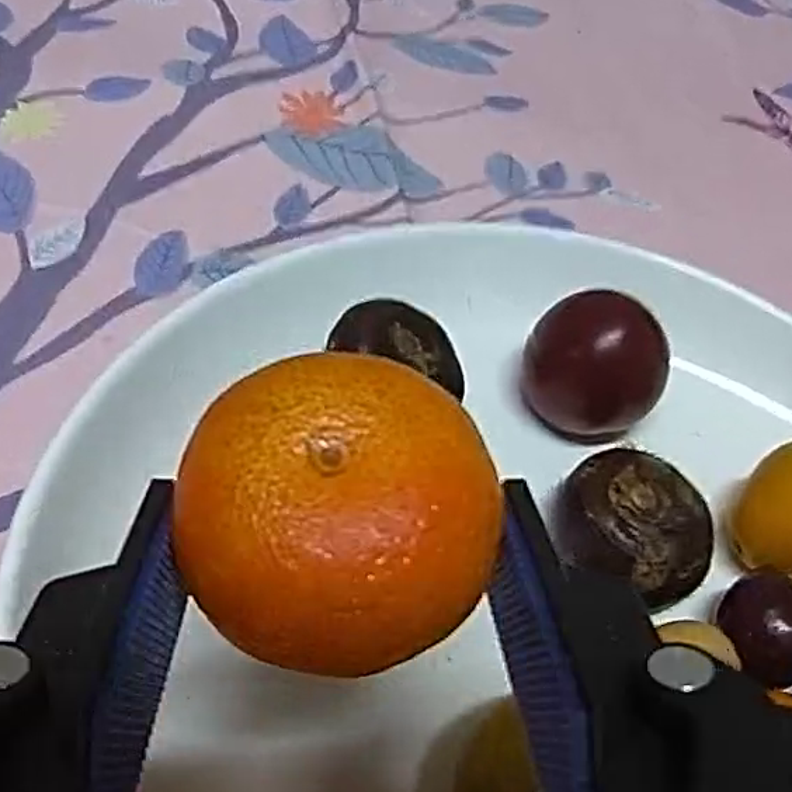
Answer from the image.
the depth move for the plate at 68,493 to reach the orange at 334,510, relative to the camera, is closer
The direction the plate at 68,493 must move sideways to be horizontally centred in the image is right.
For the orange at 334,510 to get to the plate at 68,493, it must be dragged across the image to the left.
